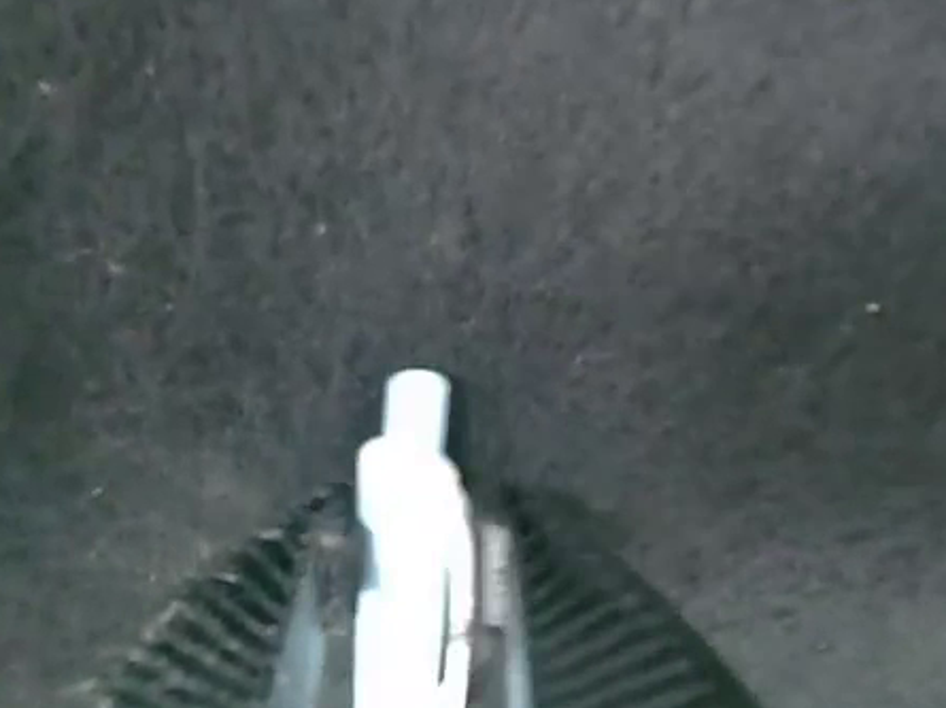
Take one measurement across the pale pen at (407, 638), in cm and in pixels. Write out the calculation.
Actual size ~ 1.5 cm
Endpoints: (353, 638), (468, 639)
Apparent size = sqrt((468 - 353)**2 + (639 - 638)**2) = 115 px
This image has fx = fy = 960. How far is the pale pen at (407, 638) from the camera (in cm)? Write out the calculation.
Depth = focal length * actual size / apparent size = 960 * 1.5 / 115 = 12.5 cm
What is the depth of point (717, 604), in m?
0.131
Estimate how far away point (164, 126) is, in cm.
10.3
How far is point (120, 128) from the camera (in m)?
0.103
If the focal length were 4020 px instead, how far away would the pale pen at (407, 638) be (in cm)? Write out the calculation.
Depth = focal length * actual size / apparent size = 4020 * 1.5 / 115 = 52.4 cm
